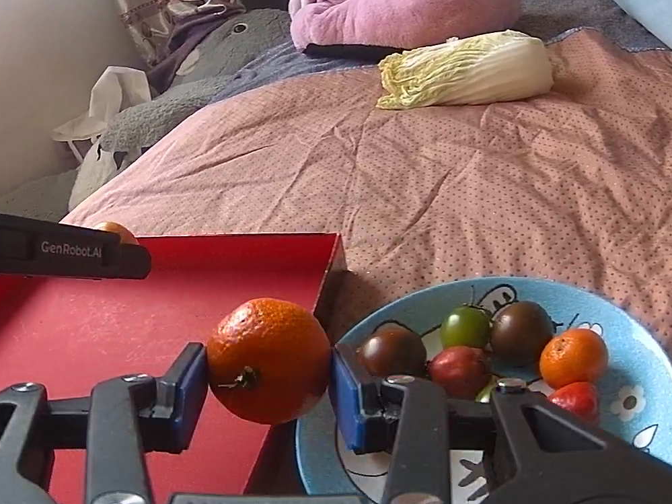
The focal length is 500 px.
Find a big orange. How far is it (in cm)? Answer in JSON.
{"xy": [268, 355], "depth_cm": 12.9}
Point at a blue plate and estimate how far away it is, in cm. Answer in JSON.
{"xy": [641, 400], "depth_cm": 20.0}
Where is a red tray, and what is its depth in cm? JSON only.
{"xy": [62, 334], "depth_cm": 39.9}
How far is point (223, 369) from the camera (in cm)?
13.0
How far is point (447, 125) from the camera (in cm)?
48.3
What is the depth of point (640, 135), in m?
0.370
